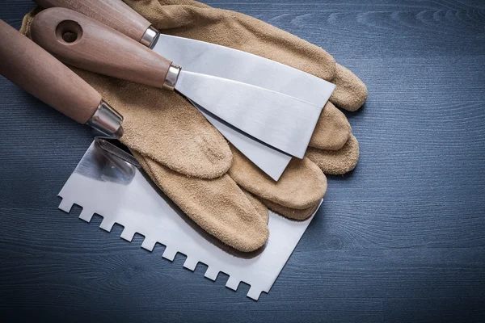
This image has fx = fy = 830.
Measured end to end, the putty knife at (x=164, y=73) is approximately 21 centimetres.
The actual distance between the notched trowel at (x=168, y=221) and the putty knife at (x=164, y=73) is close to 10 centimetres.
